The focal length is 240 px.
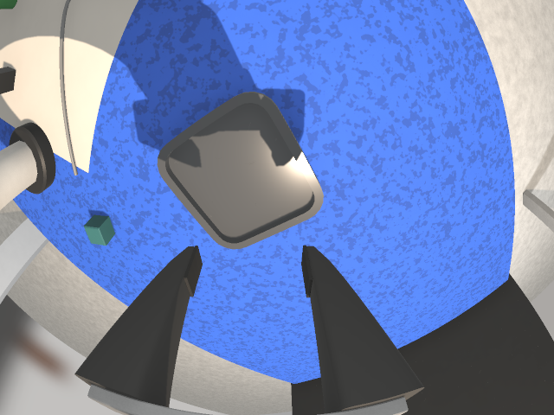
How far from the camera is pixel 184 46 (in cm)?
14.5

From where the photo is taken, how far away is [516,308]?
0.275 m

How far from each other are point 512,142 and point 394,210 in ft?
4.192

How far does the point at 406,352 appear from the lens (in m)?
0.405

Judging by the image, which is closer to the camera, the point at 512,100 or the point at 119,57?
the point at 119,57

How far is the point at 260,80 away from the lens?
0.163 metres

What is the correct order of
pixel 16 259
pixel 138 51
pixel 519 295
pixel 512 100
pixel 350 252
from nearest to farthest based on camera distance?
pixel 138 51
pixel 350 252
pixel 519 295
pixel 512 100
pixel 16 259

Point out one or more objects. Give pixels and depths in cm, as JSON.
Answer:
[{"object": "cube", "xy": [99, 230], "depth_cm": 20.8}, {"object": "tray", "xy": [241, 172], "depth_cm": 20.1}]

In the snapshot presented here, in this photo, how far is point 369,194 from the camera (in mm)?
216

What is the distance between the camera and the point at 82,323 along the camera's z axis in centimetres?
169.9

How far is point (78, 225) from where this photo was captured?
0.235m

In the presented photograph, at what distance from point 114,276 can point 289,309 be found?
0.865 ft

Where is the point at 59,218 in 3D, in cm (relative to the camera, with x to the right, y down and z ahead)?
(-30.1, 1.5, 22.9)

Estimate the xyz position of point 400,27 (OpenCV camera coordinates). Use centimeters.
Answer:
(10.0, -14.6, 13.4)

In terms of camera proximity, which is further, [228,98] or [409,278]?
[409,278]

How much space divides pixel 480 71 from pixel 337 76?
0.518 feet

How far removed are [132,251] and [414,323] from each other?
1.602 ft

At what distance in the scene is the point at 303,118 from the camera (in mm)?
179
